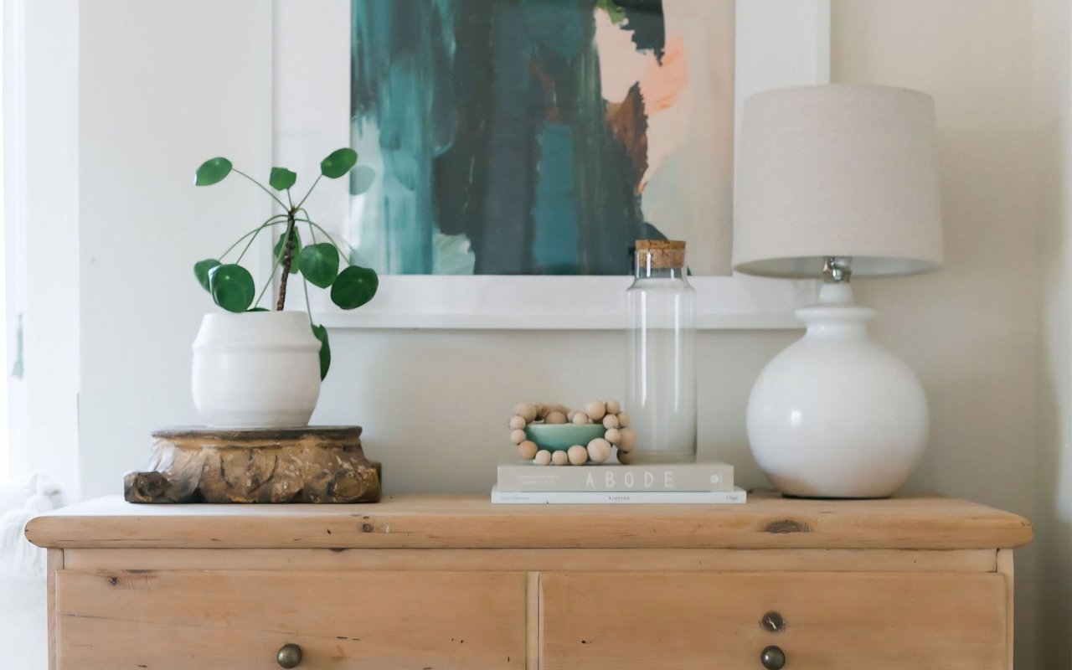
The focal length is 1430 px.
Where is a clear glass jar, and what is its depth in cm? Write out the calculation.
Position in the image: (662, 354)
Edge pixels: (661, 240), (665, 461)
Size in pixels = √((665 - 661)² + (461 - 240)²) = 221 px
Real size ≈ 28.7 cm
Distance = focal length × real size / size in pixels = 1430 × 28.7 / 221 = 185.7 cm
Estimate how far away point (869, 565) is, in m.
1.58
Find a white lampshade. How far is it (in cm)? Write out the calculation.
Position in the image: (838, 182)
Edge pixels: (735, 195), (937, 172)
Size in pixels = √((937 - 735)² + (195 - 172)²) = 203 px
Real size ≈ 24.3 cm
Distance = focal length × real size / size in pixels = 1430 × 24.3 / 203 = 171.2 cm
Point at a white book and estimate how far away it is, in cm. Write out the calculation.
Position in the image: (617, 497)
Edge pixels: (491, 497), (744, 497)
Size in pixels = 744 - 491 = 253 px
Real size ≈ 29.5 cm
Distance = focal length × real size / size in pixels = 1430 × 29.5 / 253 = 166.7 cm
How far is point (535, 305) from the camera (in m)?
1.94
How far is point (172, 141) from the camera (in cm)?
196.1
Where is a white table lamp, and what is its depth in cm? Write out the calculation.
Position in the image: (837, 232)
Edge pixels: (837, 496), (842, 84)
Size in pixels = √((842 - 837)² + (496 - 84)²) = 412 px
Real size ≈ 49.7 cm
Distance = focal length × real size / size in pixels = 1430 × 49.7 / 412 = 172.5 cm
